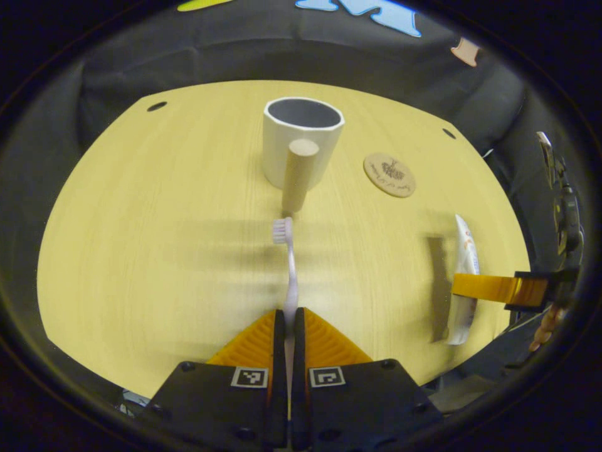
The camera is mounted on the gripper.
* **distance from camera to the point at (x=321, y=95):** 402 mm
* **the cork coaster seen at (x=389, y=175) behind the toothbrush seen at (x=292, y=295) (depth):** 138 mm
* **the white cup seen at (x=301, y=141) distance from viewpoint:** 137 mm
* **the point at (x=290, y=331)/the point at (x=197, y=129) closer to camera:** the point at (x=290, y=331)
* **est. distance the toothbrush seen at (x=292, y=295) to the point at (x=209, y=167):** 207 mm
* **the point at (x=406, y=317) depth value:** 180 mm
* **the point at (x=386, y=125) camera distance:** 375 mm
